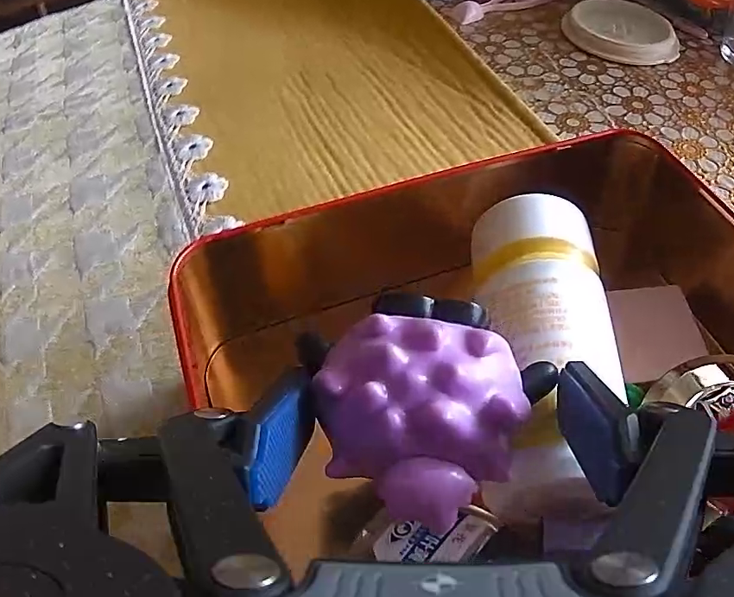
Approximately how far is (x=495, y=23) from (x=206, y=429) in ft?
1.282

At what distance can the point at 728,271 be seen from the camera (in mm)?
206

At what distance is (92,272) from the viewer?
0.909 ft

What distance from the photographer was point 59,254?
0.936ft

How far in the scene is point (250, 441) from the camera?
0.351ft

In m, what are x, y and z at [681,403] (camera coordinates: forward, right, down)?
(0.183, 0.096, 0.035)

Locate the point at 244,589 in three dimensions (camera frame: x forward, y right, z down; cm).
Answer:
(6.1, -1.3, 3.0)

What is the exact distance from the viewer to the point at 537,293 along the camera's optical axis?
0.603ft

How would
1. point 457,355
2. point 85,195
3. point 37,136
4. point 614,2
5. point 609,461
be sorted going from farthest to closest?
1. point 614,2
2. point 37,136
3. point 85,195
4. point 457,355
5. point 609,461

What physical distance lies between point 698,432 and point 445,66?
1.038 feet

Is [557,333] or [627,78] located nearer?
[557,333]

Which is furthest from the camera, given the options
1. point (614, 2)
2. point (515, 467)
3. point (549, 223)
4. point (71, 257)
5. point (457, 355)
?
point (614, 2)

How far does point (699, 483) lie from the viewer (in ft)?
0.249

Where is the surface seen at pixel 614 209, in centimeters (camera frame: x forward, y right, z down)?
(24.6, 10.0, -3.5)

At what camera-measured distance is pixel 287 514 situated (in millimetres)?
202

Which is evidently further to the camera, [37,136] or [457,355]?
[37,136]

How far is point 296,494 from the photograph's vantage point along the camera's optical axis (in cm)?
20.8

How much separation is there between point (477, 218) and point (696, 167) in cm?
15.9

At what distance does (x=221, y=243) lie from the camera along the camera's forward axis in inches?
7.75

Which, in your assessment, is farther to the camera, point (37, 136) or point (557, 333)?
point (37, 136)

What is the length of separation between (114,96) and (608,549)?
1.270ft

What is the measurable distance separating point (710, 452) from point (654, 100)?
0.322 metres

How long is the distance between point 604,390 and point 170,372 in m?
0.172
